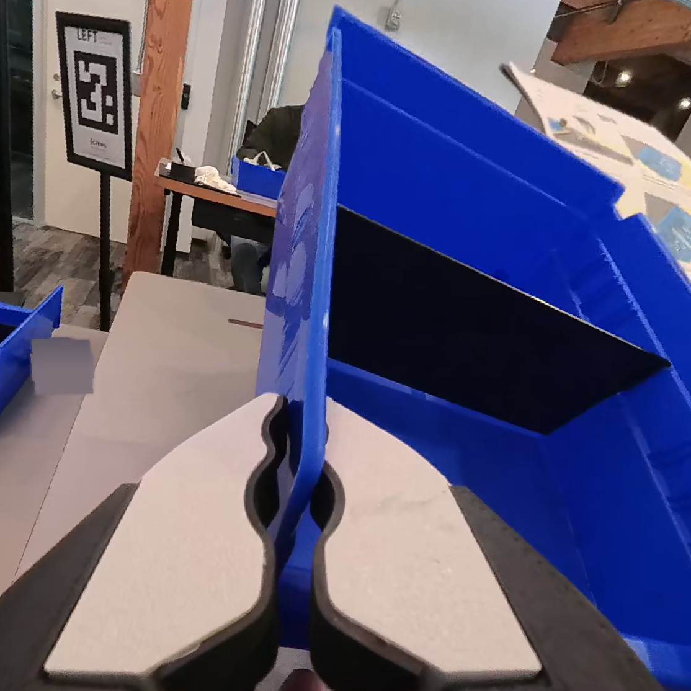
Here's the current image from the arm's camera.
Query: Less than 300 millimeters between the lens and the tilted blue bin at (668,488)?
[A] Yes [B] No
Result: [A] Yes
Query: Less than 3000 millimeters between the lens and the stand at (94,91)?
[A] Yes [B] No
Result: [A] Yes
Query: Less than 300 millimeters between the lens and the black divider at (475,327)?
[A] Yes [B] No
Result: [A] Yes
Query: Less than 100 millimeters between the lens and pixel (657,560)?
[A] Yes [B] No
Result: [B] No
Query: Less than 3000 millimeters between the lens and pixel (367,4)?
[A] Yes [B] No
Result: [B] No
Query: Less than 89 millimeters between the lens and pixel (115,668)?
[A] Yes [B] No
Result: [A] Yes
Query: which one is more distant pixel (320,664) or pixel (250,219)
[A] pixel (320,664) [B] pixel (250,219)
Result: [B] pixel (250,219)
